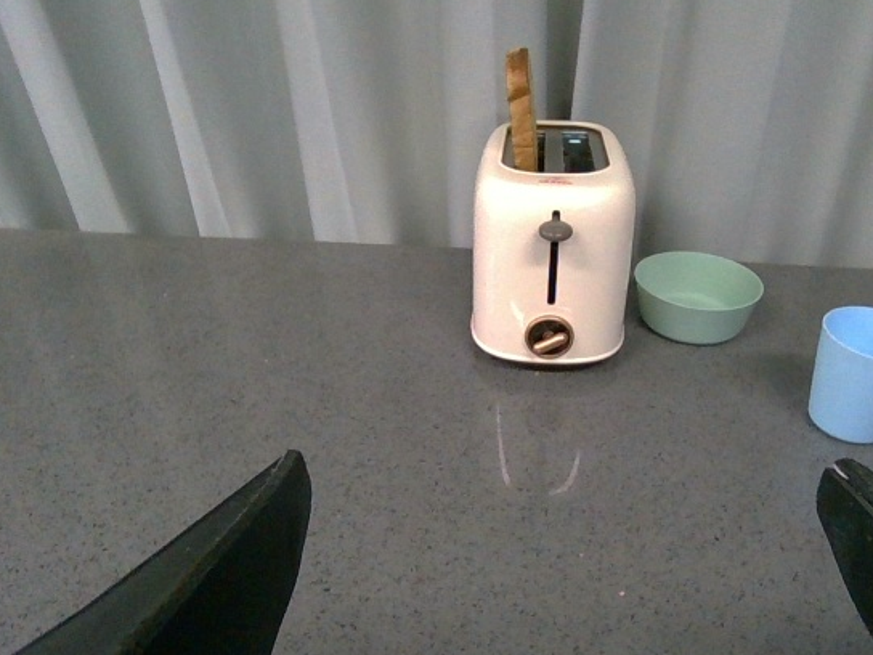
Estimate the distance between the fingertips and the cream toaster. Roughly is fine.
37 cm
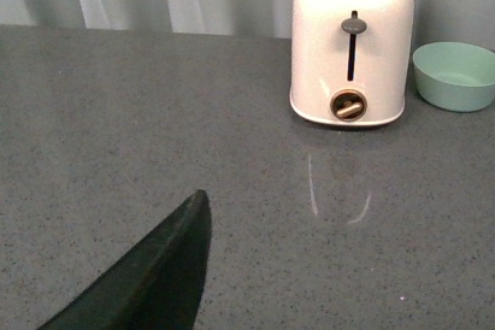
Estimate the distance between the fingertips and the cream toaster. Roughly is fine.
37 cm
